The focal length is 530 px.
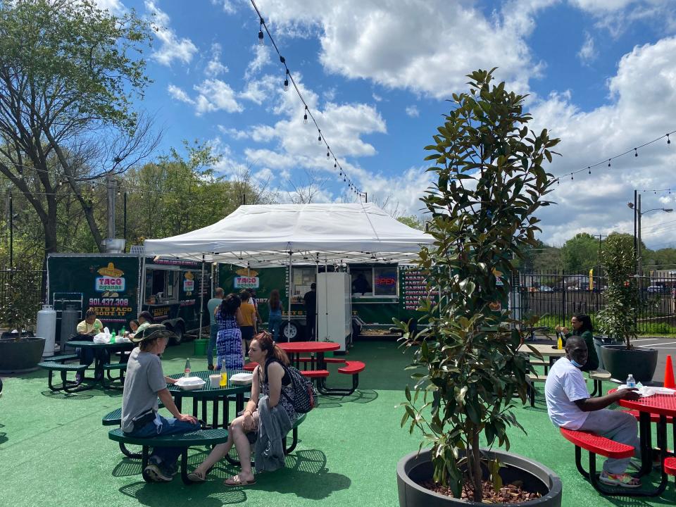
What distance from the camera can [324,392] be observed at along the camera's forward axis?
7.91m

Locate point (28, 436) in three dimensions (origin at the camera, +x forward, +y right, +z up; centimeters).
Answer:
(580, -336, -199)

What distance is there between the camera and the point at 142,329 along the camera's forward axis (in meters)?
5.52

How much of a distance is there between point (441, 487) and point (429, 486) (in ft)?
0.27

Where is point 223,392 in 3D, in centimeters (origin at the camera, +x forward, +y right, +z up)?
(517, -111, -134)

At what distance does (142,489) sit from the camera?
4.37 metres

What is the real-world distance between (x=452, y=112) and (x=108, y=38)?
1907 cm

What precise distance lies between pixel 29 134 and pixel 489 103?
19950 mm

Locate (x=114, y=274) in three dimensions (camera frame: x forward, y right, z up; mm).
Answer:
(12680, -5303, -509)

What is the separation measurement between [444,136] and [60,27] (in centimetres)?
1864

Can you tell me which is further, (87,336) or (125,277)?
(125,277)

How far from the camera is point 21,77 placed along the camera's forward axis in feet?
58.9

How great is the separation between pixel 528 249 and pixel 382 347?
1065 centimetres

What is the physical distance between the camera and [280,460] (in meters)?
4.73

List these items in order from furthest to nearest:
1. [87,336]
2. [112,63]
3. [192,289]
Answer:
[112,63], [192,289], [87,336]

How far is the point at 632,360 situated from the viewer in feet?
28.5

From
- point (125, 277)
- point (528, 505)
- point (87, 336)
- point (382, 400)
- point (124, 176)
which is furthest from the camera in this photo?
point (124, 176)

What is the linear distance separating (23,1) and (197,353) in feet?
43.9

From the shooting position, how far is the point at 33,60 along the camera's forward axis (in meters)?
17.1

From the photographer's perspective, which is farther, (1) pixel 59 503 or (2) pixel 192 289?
(2) pixel 192 289

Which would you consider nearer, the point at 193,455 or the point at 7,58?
the point at 193,455

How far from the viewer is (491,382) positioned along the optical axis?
2861 mm

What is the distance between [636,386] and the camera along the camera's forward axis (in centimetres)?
503
